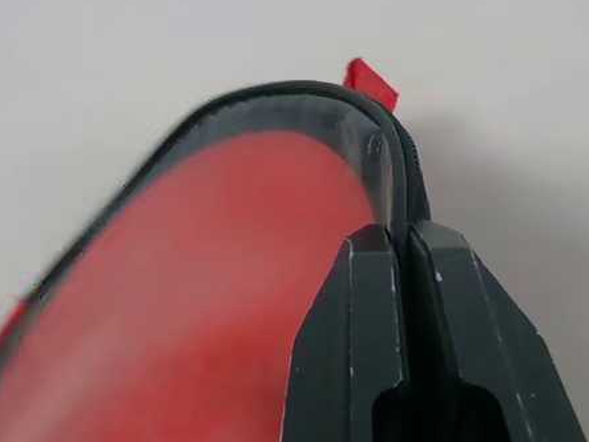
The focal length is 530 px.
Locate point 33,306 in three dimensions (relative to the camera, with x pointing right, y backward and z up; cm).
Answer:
(-9.7, -20.4, -3.2)

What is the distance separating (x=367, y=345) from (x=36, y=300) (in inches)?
6.96

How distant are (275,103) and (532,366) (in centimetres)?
11.4

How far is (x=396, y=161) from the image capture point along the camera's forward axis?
0.102 m

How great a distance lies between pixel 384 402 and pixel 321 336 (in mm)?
11

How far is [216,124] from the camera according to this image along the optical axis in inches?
6.96

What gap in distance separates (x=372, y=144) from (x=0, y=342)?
0.165 metres

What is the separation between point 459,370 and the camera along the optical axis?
6.0cm

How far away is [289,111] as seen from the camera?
152mm

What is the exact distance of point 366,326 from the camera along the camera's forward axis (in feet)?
0.217

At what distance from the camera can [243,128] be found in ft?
0.539

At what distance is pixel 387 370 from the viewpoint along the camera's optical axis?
2.41 inches

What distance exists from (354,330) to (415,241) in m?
0.022

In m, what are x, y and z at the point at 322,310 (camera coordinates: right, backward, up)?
(0.004, -0.070, -0.012)

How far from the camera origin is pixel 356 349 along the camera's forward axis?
0.063 meters

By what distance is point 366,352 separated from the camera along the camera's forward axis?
6.3 cm

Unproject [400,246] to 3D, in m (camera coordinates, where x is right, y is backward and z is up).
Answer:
(0.018, -0.086, -0.004)
